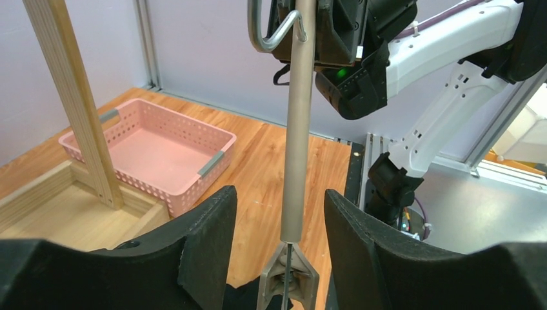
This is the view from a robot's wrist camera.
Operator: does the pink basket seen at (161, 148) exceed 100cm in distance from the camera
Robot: No
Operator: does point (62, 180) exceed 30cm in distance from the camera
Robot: Yes
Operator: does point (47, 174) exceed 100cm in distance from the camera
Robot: No
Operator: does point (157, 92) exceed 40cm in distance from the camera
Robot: Yes
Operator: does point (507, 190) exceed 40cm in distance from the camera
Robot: Yes
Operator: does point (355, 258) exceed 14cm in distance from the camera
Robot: No
